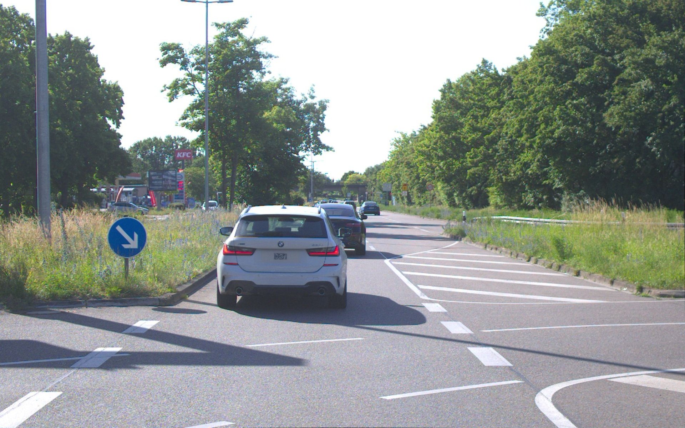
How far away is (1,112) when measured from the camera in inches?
2855

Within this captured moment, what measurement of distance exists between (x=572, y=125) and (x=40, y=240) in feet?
169

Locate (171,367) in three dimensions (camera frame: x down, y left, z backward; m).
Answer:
(1.43, 1.54, -11.11)

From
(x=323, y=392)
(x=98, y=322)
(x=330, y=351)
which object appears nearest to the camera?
(x=323, y=392)

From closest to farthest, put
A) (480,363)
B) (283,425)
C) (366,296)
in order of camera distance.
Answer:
1. (283,425)
2. (480,363)
3. (366,296)

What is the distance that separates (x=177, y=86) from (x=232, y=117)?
3.19 m

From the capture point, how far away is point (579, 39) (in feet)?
240

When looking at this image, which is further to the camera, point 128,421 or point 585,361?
point 585,361

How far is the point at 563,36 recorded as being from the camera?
72.9 metres

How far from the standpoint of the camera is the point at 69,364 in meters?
11.2

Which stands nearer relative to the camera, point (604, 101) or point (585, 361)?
point (585, 361)

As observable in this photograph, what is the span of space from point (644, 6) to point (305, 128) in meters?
23.2

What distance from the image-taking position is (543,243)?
106ft

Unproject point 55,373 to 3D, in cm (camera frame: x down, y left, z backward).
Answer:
(141, 247, -1060)

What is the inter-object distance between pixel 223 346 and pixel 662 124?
51547 mm

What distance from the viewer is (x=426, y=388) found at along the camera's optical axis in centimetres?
985

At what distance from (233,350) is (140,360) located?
3.91 feet

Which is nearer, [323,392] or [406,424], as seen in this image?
[406,424]

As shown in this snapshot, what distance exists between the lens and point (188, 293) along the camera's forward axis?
18.5m

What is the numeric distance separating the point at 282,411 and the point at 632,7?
63.0 m

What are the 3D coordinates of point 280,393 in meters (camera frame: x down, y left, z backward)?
(1.43, 0.47, -9.61)

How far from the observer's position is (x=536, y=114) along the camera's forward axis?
72973 millimetres

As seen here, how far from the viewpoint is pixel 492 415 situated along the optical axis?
8.58 metres
